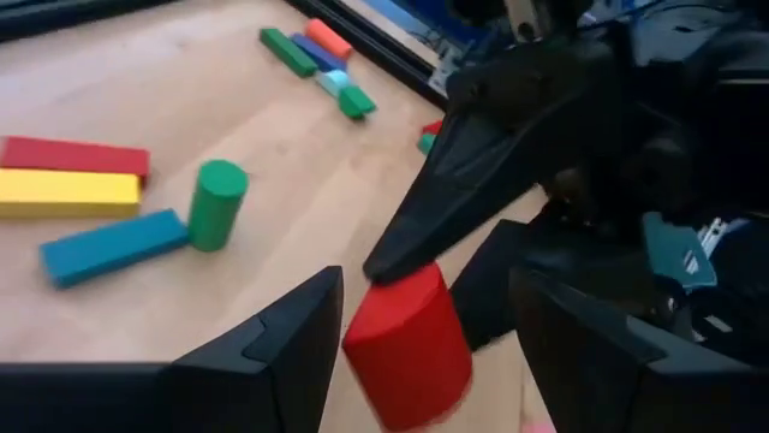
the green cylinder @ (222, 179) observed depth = 9in
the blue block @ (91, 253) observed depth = 9in
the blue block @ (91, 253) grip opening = 1in
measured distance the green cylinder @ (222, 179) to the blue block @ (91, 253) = 3in
